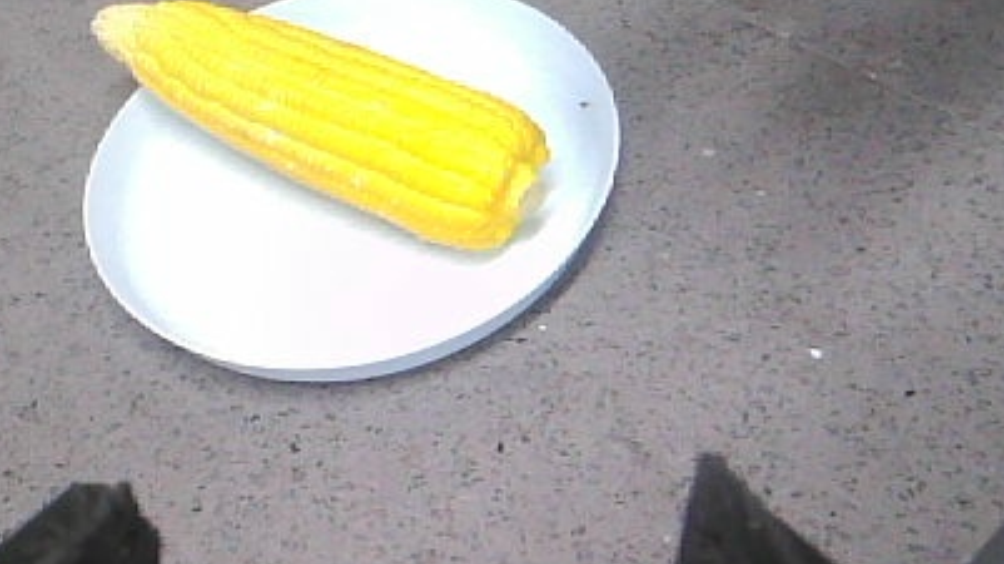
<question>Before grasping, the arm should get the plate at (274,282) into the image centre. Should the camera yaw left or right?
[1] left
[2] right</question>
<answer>1</answer>
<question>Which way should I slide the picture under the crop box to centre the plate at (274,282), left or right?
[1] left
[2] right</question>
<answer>2</answer>
